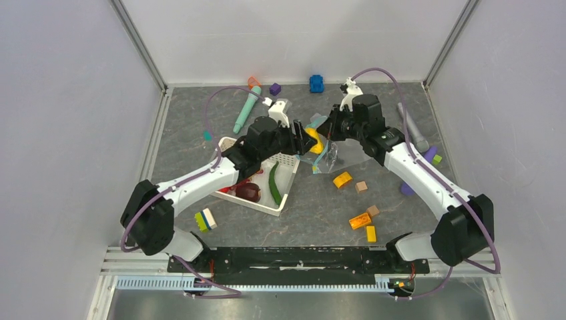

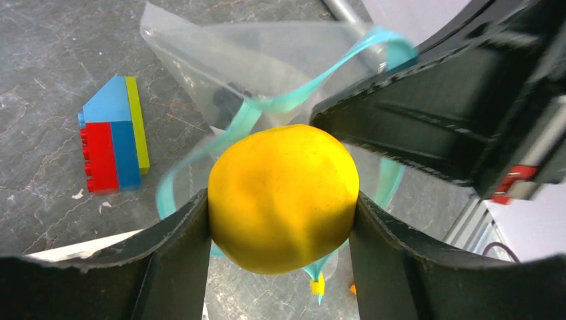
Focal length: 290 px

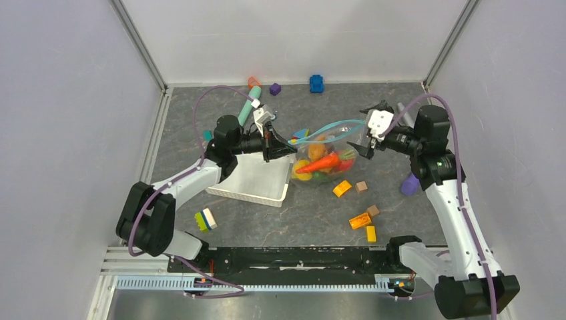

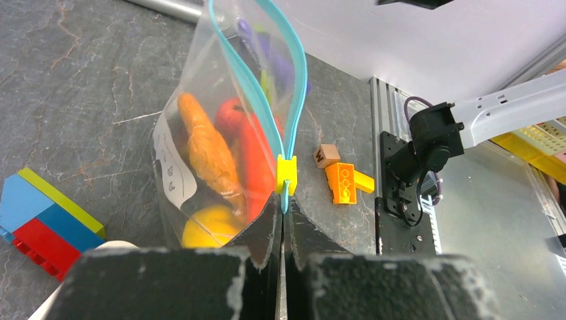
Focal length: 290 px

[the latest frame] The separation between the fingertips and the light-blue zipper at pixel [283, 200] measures 0.027 m.
